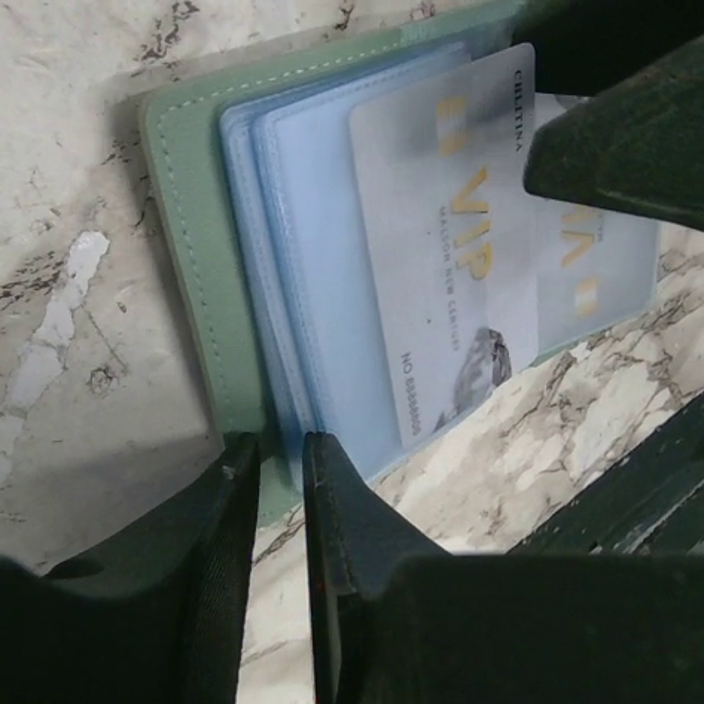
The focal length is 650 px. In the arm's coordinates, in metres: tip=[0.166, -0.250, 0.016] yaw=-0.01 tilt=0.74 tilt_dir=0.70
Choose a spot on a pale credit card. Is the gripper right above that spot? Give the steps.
Pale credit card: pixel (444, 133)
Going straight down, the gripper lands at: (275, 440)
Offset right in the image ~ 0.040 m
Offset up in the image ~ 0.066 m
Image right, in the arm's axes = (cos(yaw), sin(yaw)) = (cos(-0.01), sin(-0.01)) = (1.000, -0.010)
Image up, in the arm's axes = (-sin(yaw), cos(yaw)) = (0.010, 1.000)
Move = offset right * image right + offset up * image up = 0.040 * (1.000, -0.010) + 0.066 * (0.010, 1.000) = (0.041, 0.066) m
Target = tip + move = (0.166, -0.250) + (0.041, 0.066) = (0.207, -0.184) m
Distance to move = sqrt(0.041**2 + 0.066**2) = 0.078 m
Lined up (within 0.02 m)? 0.078 >= 0.02, so no
